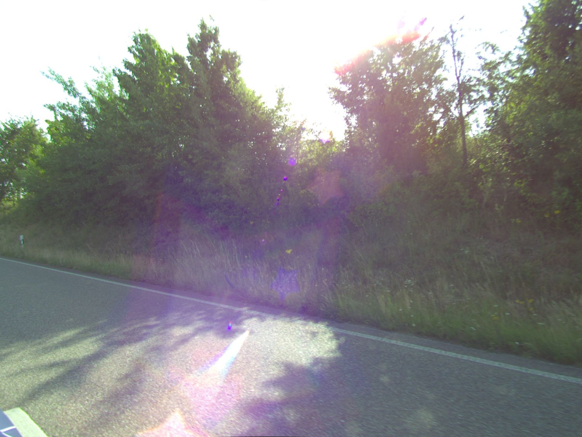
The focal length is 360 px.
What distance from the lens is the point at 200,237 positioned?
45.7 ft

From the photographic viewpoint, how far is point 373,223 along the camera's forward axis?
10219mm

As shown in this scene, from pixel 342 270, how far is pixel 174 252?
7411mm

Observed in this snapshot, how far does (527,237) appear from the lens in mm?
7856

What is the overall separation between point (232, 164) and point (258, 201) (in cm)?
186

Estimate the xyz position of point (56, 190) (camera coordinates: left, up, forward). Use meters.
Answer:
(15.41, 1.78, 22.77)

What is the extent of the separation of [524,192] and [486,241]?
1.50 meters

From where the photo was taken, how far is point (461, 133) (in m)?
9.76

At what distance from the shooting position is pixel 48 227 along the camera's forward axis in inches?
981

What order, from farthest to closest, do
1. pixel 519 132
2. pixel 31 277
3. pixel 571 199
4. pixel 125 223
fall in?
1. pixel 125 223
2. pixel 31 277
3. pixel 519 132
4. pixel 571 199

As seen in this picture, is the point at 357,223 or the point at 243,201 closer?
the point at 357,223

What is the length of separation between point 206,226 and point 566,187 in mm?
11094

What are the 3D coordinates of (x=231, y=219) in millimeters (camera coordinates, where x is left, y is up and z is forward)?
(2242, -20, 13426)

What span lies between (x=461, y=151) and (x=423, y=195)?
5.18ft

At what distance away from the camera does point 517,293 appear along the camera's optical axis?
678 centimetres

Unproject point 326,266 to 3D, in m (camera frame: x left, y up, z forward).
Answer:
(-0.92, -1.22, 9.57)

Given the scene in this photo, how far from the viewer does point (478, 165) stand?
34.0ft

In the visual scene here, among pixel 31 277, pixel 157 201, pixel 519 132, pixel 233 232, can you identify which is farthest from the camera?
pixel 157 201

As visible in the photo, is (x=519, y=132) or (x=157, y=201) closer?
(x=519, y=132)

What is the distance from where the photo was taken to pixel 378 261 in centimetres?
877

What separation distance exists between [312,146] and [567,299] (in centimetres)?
1154

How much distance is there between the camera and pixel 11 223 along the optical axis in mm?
32242

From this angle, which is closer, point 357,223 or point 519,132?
point 519,132
